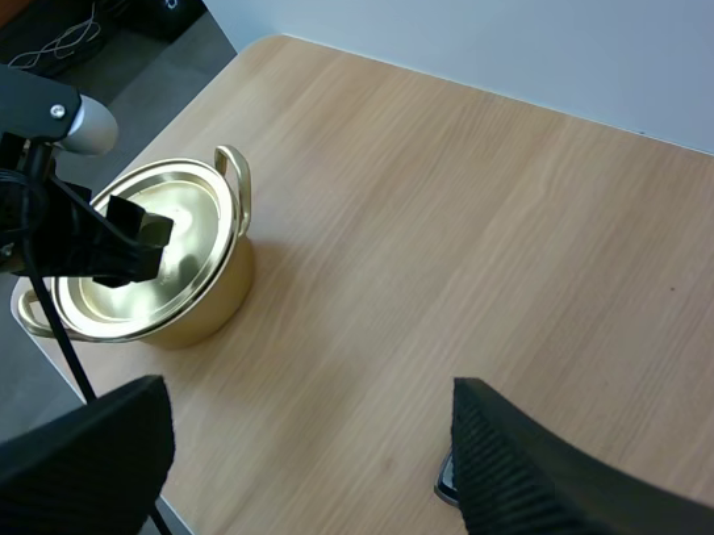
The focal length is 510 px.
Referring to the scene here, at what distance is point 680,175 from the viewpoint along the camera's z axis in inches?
14.95

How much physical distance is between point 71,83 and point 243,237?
2300 millimetres

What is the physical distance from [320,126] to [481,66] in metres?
0.174

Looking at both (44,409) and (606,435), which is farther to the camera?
(44,409)

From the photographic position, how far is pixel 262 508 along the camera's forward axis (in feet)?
1.180

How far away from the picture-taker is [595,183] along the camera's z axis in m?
0.400

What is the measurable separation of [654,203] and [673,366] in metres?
0.127

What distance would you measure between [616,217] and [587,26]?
0.464 feet

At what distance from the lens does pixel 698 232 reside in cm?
35.4

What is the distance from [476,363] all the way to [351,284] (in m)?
0.123

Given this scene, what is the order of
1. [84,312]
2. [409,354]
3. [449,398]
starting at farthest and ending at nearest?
[84,312] > [409,354] > [449,398]

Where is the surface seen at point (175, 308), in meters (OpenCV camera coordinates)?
(-0.134, 0.030, 0.381)

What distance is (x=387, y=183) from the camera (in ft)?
1.535

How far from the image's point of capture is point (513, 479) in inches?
3.18

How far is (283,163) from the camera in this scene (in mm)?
524

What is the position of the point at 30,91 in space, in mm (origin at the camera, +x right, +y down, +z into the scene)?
(-149, -81, 233)

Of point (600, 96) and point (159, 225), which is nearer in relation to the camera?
point (159, 225)

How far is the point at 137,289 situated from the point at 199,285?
0.192 feet

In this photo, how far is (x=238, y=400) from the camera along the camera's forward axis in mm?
408

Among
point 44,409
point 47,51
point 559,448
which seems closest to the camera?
point 559,448

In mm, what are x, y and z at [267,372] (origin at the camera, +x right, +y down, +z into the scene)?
(-72, 84, 411)

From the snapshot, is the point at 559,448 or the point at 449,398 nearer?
the point at 559,448

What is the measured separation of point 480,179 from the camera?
1.435 feet
